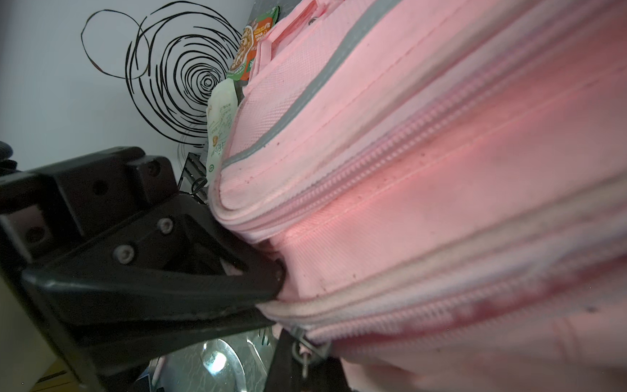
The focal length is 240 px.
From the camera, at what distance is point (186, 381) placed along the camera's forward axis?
46.8cm

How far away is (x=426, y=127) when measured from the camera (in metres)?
0.057

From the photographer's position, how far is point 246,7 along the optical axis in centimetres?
61.3

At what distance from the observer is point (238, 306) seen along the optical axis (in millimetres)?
90

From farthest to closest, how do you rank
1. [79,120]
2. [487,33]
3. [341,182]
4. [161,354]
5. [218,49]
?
[218,49] > [79,120] > [161,354] > [341,182] > [487,33]

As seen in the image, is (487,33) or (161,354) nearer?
(487,33)

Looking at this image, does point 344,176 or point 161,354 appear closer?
point 344,176

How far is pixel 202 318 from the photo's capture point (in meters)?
0.091

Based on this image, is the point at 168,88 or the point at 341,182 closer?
the point at 341,182

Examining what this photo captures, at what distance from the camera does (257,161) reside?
0.107 meters

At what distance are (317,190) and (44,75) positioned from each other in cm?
68.5

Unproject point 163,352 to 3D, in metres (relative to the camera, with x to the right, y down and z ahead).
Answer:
(-0.059, 0.058, 0.092)

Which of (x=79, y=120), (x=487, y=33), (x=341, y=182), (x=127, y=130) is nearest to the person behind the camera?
(x=487, y=33)

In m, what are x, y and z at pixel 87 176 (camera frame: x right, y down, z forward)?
(-0.095, -0.008, 0.097)

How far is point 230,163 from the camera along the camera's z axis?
12.1 cm

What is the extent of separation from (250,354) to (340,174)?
1.247 feet

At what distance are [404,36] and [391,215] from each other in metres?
0.046

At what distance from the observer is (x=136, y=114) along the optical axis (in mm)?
565

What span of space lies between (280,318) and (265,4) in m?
0.623

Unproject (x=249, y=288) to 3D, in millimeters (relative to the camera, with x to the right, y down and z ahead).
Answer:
(-23, 32, 86)

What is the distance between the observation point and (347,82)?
0.080 metres

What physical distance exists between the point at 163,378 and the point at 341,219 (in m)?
0.693

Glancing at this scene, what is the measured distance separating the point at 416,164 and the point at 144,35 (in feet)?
2.258
